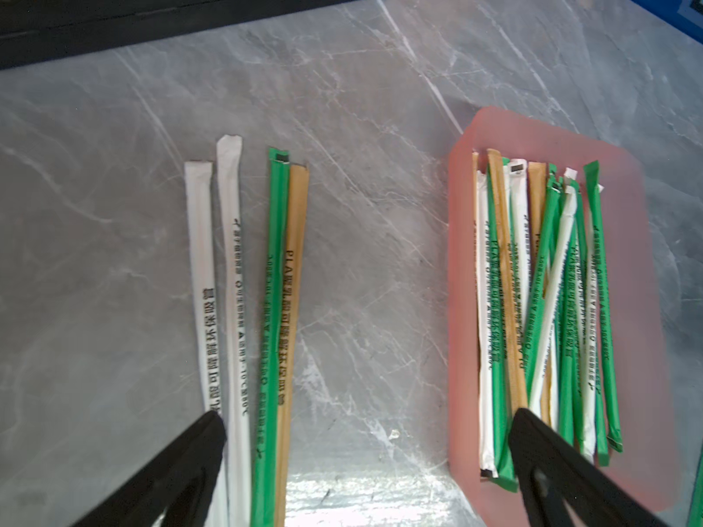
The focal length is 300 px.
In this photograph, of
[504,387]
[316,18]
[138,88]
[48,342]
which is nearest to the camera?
[48,342]

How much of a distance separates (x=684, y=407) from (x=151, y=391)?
0.467m

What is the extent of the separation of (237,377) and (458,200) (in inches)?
7.47

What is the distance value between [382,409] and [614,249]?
267mm

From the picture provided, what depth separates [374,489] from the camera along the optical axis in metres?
0.193

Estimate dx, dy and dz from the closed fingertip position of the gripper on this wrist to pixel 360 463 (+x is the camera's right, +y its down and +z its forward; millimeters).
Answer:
(0, 73, 98)

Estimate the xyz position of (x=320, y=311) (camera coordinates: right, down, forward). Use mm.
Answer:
(-20, 30, 203)

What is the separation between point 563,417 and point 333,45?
335 mm

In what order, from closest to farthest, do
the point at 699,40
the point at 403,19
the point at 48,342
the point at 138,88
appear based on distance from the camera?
the point at 48,342, the point at 138,88, the point at 403,19, the point at 699,40

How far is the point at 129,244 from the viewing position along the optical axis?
0.597ft

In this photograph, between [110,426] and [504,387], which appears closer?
[110,426]

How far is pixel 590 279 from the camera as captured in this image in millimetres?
254

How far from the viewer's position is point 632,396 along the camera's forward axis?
0.792 ft

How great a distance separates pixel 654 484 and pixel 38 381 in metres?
0.417

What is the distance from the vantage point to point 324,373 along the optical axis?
0.647 ft

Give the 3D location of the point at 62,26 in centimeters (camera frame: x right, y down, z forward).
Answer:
(-16.0, -12.4, 17.4)

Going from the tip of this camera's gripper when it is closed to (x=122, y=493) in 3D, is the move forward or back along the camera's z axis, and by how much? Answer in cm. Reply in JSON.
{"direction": "back", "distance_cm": 3.1}

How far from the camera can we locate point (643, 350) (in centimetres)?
24.0

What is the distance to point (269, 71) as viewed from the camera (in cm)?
22.2

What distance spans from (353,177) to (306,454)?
0.179m

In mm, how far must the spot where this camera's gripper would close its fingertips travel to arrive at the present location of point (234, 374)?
117

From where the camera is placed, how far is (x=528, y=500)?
8.6cm

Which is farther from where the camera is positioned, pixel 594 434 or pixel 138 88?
pixel 594 434

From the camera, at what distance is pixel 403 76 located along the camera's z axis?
9.92 inches

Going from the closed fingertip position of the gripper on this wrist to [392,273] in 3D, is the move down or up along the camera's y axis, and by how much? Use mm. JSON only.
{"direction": "up", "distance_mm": 42}

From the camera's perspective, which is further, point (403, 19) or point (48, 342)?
point (403, 19)

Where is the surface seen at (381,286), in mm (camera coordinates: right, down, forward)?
(22, 16, 216)
